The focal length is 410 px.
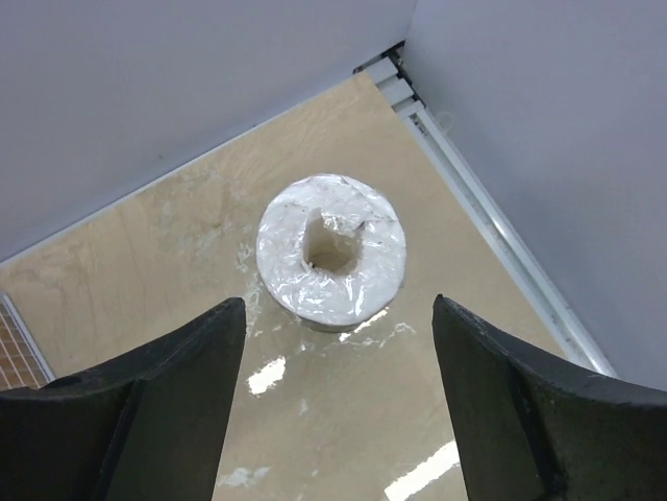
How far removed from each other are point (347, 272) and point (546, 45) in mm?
212

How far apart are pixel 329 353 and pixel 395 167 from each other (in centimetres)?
18.1

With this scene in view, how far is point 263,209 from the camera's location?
1.218ft

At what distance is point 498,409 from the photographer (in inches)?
3.48

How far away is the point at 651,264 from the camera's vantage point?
11.78 inches

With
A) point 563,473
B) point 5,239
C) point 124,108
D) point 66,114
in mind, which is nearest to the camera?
point 563,473

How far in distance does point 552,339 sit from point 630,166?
0.16 metres

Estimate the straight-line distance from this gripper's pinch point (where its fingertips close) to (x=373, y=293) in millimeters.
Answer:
110

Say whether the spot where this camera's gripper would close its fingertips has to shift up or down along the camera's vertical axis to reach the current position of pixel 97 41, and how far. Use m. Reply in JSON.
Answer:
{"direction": "up", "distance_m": 0.145}

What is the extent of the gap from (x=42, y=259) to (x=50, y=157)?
0.11 metres

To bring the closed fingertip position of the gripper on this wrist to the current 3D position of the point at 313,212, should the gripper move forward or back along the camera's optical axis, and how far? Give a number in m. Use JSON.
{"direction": "forward", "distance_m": 0.115}

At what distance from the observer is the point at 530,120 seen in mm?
331

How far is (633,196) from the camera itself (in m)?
0.28

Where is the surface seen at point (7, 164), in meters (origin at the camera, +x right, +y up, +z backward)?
(-0.229, 0.063, -0.278)

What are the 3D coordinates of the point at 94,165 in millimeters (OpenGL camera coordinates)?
(-198, 73, -325)

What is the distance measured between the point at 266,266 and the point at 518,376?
7.61 inches

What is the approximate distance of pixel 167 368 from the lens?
84 millimetres

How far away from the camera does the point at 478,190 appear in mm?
406

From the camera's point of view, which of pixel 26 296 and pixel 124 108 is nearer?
pixel 124 108

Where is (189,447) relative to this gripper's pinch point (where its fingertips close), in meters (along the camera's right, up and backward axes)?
(-0.034, -0.027, 0.054)

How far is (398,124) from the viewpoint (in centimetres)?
39.5

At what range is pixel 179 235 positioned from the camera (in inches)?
14.27

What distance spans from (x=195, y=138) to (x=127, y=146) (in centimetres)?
5.9

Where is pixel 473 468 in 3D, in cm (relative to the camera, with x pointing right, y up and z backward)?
(3.4, -5.5, -10.5)

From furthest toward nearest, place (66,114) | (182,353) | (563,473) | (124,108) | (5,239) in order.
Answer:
(5,239)
(124,108)
(66,114)
(182,353)
(563,473)

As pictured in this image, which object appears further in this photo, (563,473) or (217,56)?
(217,56)

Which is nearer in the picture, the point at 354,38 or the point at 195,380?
the point at 195,380
